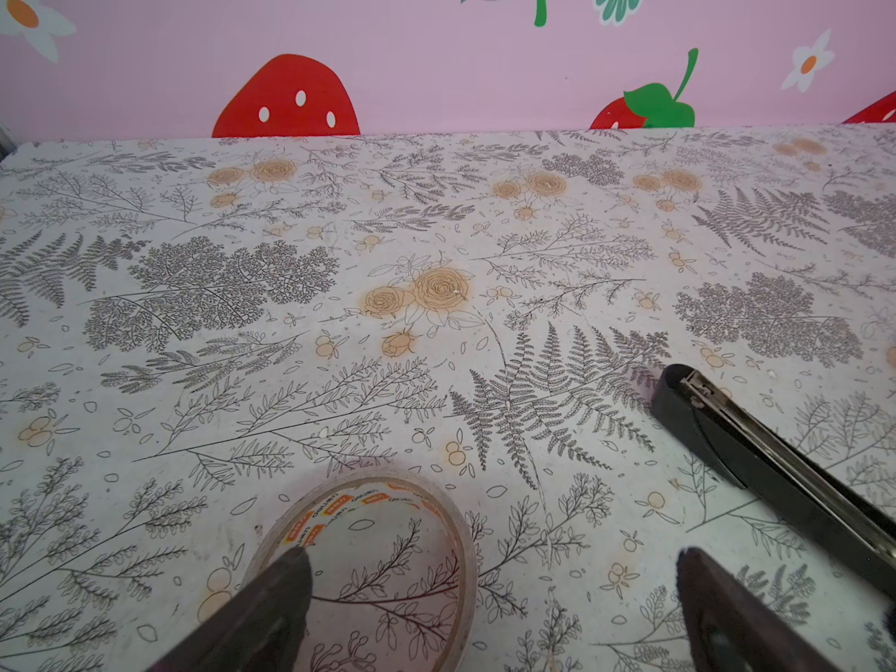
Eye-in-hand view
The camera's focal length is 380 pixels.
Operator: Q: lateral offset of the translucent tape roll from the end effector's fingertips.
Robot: 55mm left.
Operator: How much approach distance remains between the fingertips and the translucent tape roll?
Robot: Approximately 66mm.
